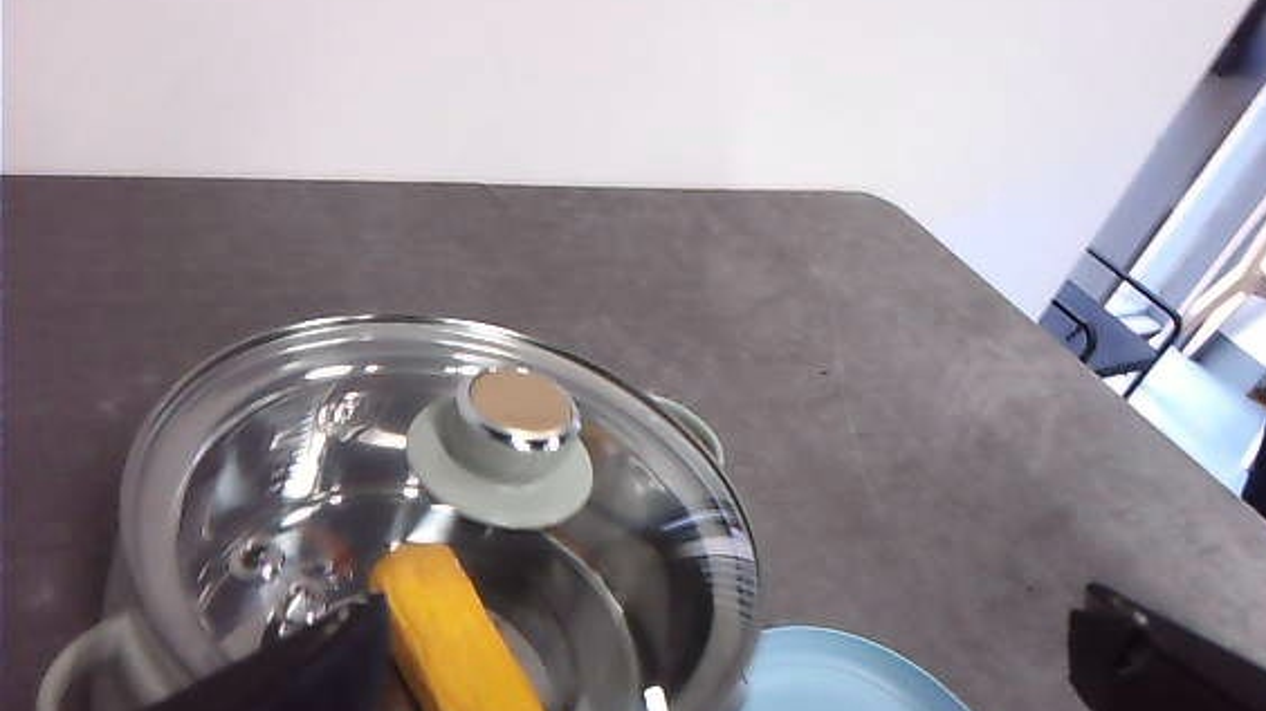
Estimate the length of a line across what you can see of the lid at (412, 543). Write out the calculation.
Real size ≈ 23.9 cm
Edges: (132, 450), (747, 655)
Size in pixels = √((747 - 132)² + (655 - 450)²) = 648 px
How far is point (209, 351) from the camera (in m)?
0.607
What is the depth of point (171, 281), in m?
0.640
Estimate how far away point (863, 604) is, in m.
0.659
